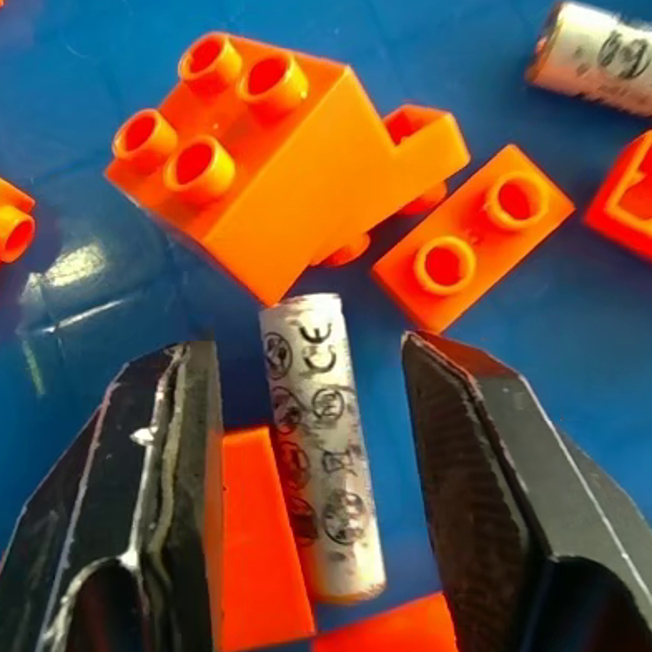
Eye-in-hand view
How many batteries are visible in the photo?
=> Two batteries
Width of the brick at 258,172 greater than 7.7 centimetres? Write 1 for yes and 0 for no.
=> 0
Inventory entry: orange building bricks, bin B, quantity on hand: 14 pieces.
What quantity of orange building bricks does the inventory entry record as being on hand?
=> The inventory entry records 14 pieces on hand.
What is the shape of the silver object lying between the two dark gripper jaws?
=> A cylinder
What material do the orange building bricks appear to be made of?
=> The orange building bricks appear to be made of plastic.
